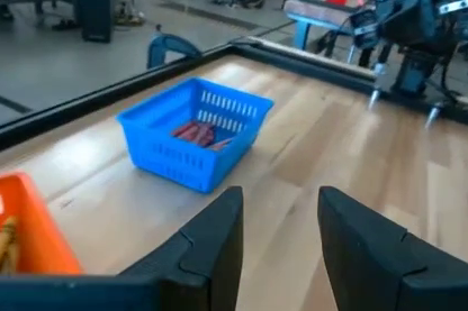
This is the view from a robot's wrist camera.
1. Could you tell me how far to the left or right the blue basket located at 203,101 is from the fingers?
Around 7.4cm left.
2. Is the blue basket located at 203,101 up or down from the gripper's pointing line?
The gripper should go down.
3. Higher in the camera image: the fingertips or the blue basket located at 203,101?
The blue basket located at 203,101 is higher in the camera image.
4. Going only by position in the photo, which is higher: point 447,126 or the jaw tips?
Point 447,126 is higher in the photo.
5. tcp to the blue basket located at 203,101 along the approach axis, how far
36.0cm in the pointing direction.
